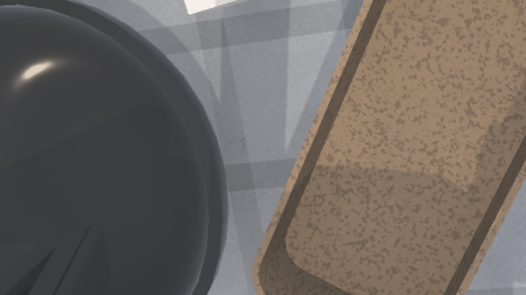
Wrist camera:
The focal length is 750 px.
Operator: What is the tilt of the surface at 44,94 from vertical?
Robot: Approx. 90°.
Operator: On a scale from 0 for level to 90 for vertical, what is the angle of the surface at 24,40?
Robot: Approx. 45°.
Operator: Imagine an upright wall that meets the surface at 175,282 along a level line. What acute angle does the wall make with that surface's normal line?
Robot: Approx. 52°.
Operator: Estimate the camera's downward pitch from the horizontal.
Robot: Approx. 65°.
